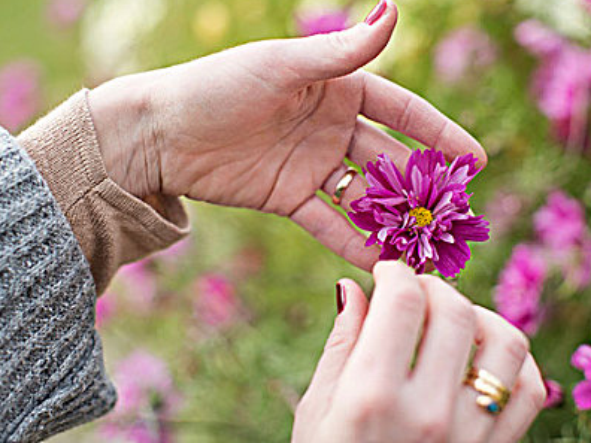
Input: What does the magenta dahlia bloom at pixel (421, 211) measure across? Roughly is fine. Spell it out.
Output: Fifty-three millimetres
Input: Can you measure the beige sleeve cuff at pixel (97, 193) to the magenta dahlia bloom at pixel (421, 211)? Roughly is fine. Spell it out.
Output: One hundred fifty-six millimetres
